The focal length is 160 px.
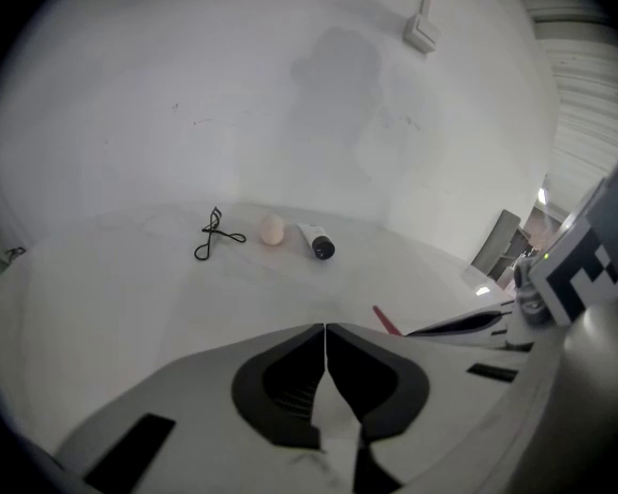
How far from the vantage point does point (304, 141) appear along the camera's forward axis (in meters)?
0.329

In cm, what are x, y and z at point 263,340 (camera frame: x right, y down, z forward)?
(-2.6, 5.4, 8.4)

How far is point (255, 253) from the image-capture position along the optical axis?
23.2 centimetres

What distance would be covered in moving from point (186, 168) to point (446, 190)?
78.1cm

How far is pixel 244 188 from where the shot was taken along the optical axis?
1.160 ft

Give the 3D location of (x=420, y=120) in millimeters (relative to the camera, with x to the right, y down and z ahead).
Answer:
(312, -362, 329)

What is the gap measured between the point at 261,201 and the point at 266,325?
30.9 centimetres

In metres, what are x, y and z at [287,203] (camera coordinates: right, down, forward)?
(-0.055, -0.111, 0.396)

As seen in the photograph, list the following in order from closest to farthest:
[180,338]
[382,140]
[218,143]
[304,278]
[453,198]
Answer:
[180,338] → [304,278] → [218,143] → [382,140] → [453,198]

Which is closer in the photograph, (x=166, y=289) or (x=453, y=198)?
(x=166, y=289)

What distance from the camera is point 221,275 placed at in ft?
0.592

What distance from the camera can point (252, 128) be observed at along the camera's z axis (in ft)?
0.956

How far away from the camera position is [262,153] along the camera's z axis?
325 millimetres

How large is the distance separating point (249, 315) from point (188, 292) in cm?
7.4

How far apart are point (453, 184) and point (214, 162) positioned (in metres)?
0.744

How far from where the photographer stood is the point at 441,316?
199 millimetres

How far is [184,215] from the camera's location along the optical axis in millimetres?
271

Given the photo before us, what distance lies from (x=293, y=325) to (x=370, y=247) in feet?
0.830

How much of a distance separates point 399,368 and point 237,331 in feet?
0.438

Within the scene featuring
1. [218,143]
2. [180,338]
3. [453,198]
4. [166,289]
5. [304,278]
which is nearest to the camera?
[180,338]

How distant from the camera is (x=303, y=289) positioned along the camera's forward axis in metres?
0.196

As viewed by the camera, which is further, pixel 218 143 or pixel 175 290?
pixel 218 143
